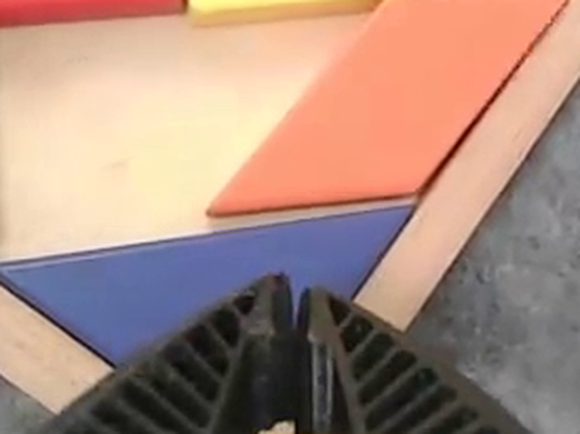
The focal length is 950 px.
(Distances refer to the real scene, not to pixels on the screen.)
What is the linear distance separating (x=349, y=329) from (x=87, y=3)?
0.236 feet

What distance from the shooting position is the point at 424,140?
16.0cm

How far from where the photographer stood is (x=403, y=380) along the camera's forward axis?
10.8 cm

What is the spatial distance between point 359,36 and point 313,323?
0.059m

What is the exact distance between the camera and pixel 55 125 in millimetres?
159

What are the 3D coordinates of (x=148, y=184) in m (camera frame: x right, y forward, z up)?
(-0.023, 0.160, 0.005)

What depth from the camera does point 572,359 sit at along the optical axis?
0.557ft

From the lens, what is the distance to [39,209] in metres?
0.157

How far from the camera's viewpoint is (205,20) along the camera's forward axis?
160mm

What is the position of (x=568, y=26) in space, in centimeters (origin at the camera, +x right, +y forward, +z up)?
(5.0, 16.7, 3.4)

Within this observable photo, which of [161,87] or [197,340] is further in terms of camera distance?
[161,87]

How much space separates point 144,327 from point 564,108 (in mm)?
86

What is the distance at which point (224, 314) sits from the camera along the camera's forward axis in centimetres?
12.2

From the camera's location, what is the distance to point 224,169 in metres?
0.162

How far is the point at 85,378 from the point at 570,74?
0.097 m

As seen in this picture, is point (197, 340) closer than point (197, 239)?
Yes

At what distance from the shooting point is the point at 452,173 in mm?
161

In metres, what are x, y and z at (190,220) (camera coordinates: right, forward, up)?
(-0.016, 0.160, 0.000)

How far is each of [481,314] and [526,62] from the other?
0.046 m
